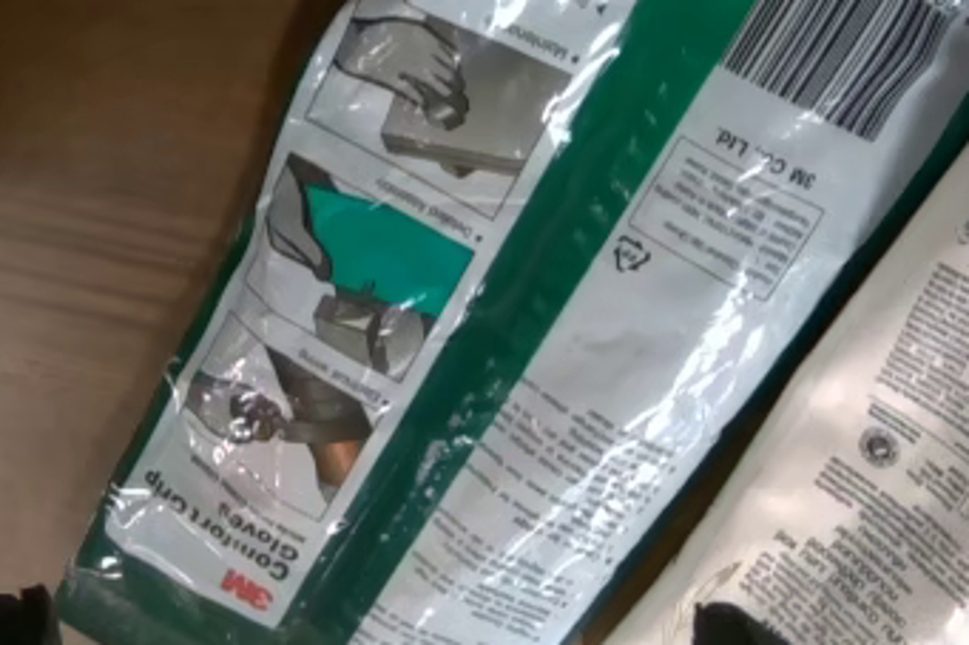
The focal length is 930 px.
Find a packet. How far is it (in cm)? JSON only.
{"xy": [689, 32], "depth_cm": 18.9}
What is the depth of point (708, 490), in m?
0.231
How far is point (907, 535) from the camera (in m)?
0.186
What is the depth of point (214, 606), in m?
0.278
